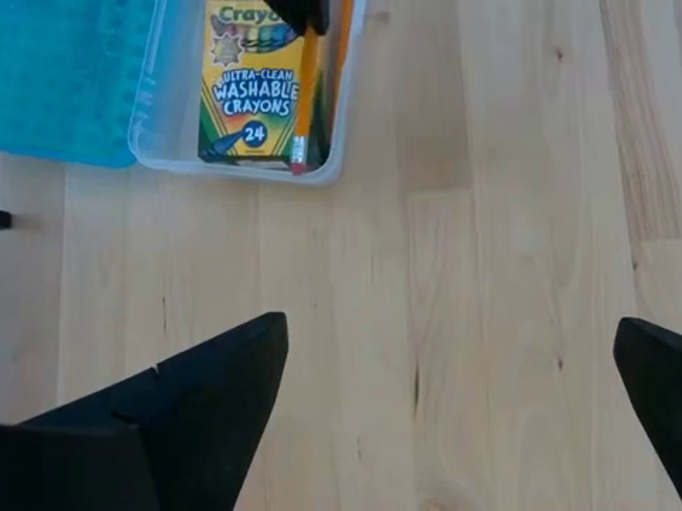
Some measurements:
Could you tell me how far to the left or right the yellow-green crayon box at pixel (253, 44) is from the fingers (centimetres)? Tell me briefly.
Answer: Just about 10.3cm left.
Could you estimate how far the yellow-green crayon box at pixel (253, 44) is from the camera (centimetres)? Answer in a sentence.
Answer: I'd estimate 27.1cm.
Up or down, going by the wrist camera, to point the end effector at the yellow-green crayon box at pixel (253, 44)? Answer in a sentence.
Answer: Shift up.
